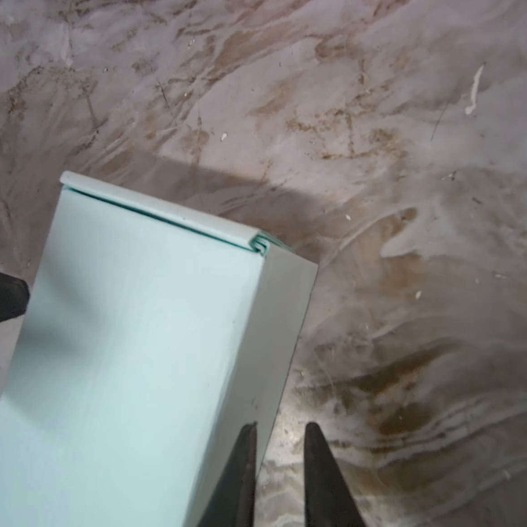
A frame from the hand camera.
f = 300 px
- The box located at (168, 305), left of the hand or right of it?
= left
- In the wrist camera's image, what's the vertical gap between the box and the gripper's pointing direction, in cm? Round it. Just the number. Positive means down.
= -3
